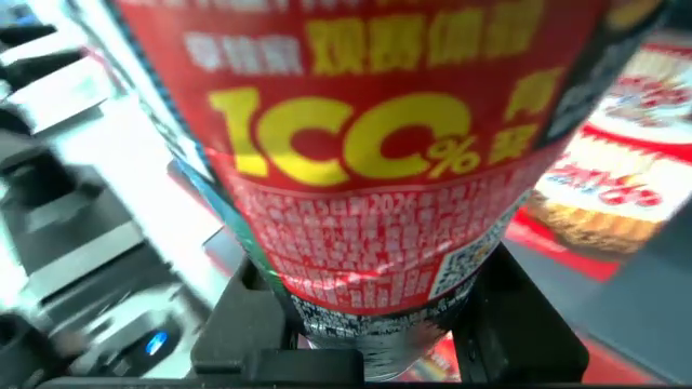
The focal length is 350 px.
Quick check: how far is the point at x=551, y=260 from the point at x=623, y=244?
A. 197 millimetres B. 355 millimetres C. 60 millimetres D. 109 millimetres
C. 60 millimetres
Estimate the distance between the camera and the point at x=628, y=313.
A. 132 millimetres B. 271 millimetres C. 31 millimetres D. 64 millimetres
B. 271 millimetres
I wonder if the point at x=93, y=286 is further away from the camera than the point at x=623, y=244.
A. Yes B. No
A. Yes
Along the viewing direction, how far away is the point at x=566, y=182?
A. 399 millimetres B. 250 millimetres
B. 250 millimetres
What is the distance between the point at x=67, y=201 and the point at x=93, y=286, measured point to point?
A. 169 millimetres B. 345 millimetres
A. 169 millimetres
